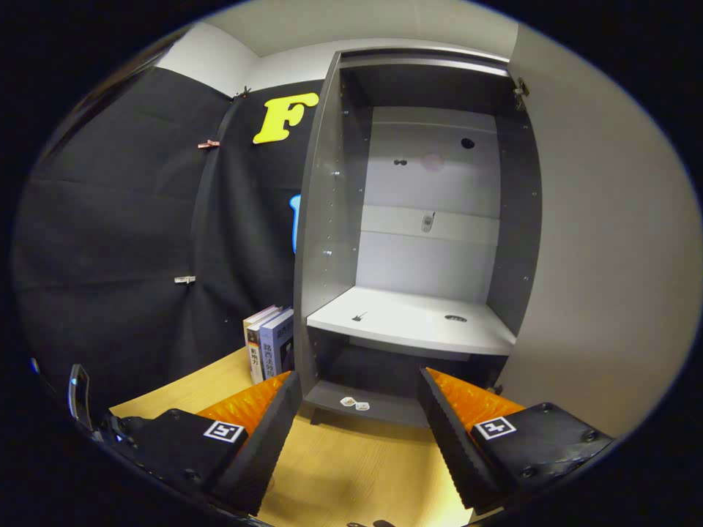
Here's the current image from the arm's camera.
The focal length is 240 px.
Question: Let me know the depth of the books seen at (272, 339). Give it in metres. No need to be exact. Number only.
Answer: 0.42

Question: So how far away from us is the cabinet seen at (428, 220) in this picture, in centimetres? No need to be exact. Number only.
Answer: 54

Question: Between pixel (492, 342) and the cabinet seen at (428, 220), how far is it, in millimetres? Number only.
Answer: 352

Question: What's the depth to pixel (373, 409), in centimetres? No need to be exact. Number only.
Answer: 36

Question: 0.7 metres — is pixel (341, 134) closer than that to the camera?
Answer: yes

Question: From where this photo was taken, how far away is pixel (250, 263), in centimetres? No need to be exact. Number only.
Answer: 80

